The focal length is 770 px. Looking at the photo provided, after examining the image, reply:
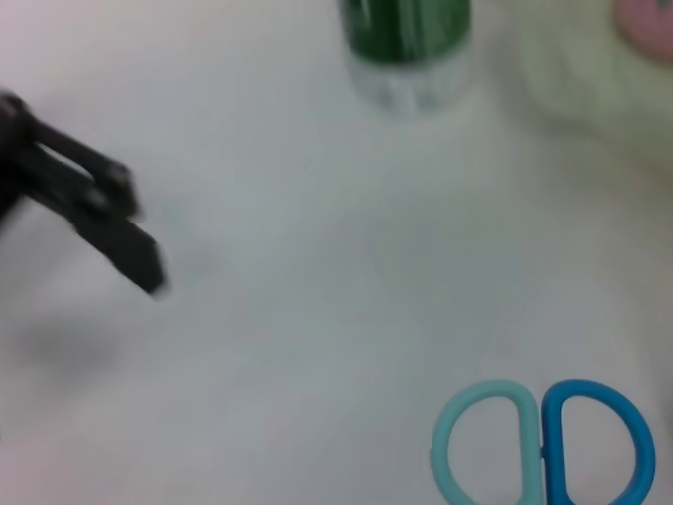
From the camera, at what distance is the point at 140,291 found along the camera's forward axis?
13.02 inches

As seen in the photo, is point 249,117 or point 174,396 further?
point 249,117

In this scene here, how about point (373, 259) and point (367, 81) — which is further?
point (367, 81)

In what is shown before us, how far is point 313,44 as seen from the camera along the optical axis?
0.41m

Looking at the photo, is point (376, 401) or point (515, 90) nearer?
point (376, 401)

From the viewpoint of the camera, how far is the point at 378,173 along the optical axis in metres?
0.35

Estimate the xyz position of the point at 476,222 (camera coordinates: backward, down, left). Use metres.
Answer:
(-0.325, -0.013, -0.059)

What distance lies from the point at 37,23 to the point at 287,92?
0.534 feet

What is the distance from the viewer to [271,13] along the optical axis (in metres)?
0.42

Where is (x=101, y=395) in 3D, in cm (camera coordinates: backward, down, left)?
(-30.5, 5.6, 9.1)

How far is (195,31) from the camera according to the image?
1.392ft

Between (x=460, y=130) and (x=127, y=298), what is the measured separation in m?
0.17

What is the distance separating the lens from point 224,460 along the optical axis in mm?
281

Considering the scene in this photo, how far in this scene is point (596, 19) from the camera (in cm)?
36.9

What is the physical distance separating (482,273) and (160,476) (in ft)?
0.47

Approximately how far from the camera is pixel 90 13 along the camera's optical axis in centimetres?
44.6

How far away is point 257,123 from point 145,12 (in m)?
0.12

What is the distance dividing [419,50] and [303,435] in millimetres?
170

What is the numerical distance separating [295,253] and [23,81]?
19.5 centimetres

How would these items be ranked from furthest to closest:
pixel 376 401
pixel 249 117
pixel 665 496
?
1. pixel 249 117
2. pixel 376 401
3. pixel 665 496

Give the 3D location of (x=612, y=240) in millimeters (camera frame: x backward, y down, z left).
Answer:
(-310, -5, -111)

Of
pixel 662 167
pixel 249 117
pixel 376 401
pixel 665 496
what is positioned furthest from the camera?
pixel 249 117

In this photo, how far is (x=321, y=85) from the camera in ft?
1.27
